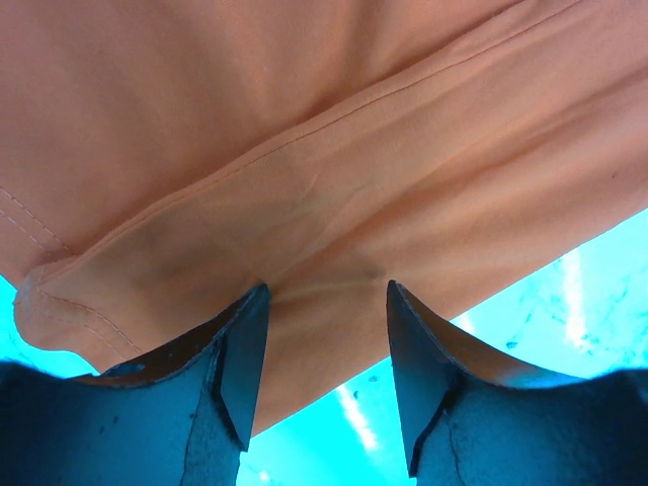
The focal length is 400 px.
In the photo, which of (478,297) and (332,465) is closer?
(478,297)

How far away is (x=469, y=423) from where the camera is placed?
0.201 ft

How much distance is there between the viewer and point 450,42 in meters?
0.131

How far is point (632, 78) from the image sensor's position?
0.489 ft

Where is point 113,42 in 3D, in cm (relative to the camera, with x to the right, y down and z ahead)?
(-6.1, -5.7, 11.1)

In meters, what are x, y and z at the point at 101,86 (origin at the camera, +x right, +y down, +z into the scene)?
(-0.067, -0.046, 0.115)

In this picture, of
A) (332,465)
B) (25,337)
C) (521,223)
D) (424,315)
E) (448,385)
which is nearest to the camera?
(448,385)

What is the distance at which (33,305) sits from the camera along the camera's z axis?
0.430 ft

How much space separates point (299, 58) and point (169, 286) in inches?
3.54

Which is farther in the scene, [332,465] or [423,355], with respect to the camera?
[332,465]

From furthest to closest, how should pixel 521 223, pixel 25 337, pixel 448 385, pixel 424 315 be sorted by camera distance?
pixel 521 223 > pixel 25 337 > pixel 424 315 > pixel 448 385

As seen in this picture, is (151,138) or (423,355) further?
(151,138)

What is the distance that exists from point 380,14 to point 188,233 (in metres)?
0.094

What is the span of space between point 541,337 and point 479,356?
13.9 cm

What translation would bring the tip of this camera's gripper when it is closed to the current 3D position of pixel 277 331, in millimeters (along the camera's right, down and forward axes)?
(-19, 16, 10)

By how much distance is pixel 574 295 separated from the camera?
18.9 centimetres

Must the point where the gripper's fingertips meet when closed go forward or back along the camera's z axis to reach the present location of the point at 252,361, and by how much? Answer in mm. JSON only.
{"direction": "back", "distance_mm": 29}

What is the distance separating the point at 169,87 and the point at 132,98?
0.038 ft

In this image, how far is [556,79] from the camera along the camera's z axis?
14.3 cm

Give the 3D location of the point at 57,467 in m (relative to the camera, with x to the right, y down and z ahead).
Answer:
(-0.028, 0.023, 0.041)

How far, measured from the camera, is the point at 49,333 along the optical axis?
13.5cm

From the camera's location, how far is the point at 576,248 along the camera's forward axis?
0.580 ft

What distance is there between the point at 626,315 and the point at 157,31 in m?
0.242

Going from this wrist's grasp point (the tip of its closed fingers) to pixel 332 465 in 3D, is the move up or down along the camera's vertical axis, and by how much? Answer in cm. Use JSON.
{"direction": "down", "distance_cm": 9.5}

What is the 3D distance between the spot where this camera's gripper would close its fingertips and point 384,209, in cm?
3.9

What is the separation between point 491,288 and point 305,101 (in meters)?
0.111

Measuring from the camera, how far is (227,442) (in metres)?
0.092
